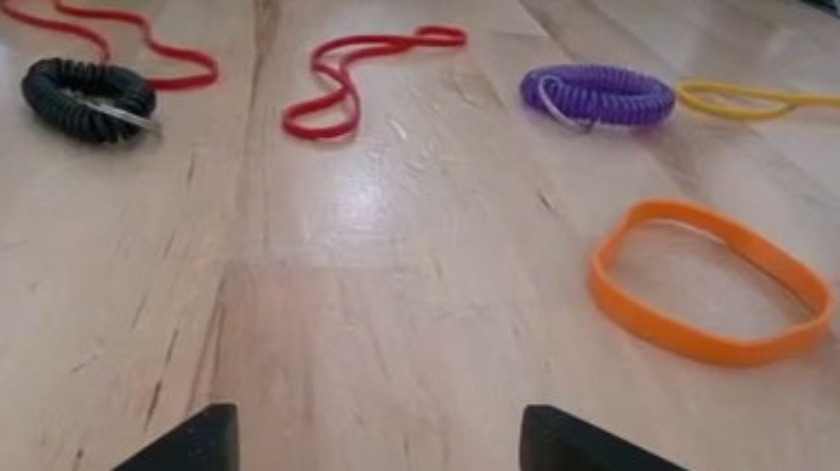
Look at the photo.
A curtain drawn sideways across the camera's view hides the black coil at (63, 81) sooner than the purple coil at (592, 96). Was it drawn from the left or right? left
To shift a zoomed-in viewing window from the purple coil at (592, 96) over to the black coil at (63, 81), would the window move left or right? left
